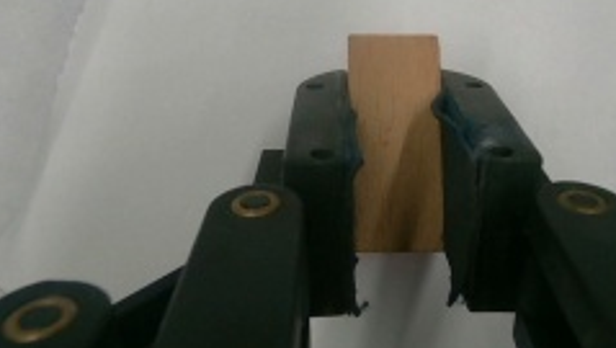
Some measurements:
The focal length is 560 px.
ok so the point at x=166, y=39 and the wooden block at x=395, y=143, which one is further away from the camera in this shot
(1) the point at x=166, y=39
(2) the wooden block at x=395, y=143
1
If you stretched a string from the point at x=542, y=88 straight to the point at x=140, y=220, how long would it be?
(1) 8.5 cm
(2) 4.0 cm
1
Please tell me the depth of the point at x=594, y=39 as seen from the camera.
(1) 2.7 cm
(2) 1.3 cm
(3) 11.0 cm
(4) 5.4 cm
3
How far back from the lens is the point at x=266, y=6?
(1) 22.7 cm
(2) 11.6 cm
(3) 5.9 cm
2
